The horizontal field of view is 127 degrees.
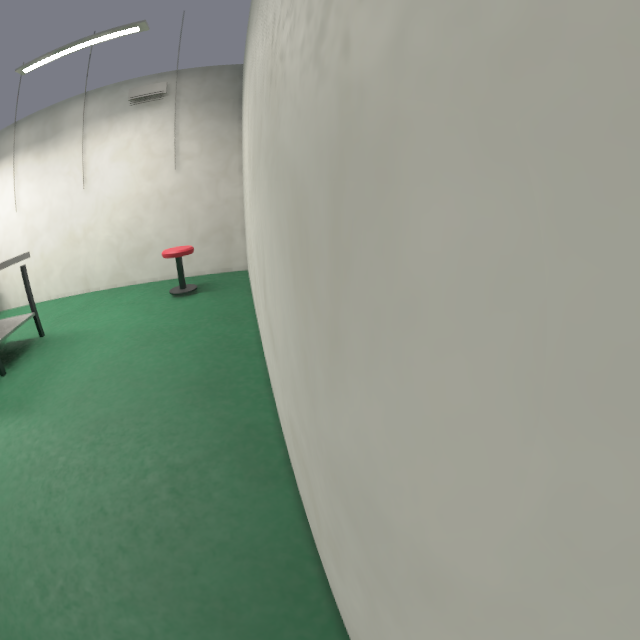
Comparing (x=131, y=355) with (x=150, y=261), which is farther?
(x=150, y=261)

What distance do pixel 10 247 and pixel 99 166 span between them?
210.9cm

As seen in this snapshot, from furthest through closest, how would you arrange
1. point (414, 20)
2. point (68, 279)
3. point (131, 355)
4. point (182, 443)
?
point (68, 279), point (131, 355), point (182, 443), point (414, 20)

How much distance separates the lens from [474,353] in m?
0.10

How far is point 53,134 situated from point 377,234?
5.04 m

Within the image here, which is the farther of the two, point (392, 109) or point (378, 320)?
point (378, 320)

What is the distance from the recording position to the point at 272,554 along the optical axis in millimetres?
697

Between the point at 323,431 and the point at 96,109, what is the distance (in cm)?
472.3

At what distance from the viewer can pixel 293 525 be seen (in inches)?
31.65

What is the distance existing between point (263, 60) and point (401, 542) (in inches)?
44.72

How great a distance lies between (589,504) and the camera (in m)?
0.05

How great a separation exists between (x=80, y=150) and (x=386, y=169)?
4.66 meters

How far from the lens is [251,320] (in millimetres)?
2351

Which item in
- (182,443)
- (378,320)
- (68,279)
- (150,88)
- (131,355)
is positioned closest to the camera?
(378,320)

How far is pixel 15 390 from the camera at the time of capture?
1229 millimetres

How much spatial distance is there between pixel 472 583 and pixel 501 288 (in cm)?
15.2

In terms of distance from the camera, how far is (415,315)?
145 millimetres

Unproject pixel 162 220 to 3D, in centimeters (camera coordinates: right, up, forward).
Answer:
(-210.8, 133.2, 331.9)

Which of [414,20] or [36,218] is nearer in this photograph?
[414,20]

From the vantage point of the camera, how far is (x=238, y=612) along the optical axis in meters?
0.50

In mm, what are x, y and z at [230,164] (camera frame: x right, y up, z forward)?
(-1174, 2040, 3294)

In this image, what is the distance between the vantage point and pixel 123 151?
275.7 cm

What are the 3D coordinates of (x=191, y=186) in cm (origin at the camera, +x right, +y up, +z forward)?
(-168.7, 175.3, 326.2)
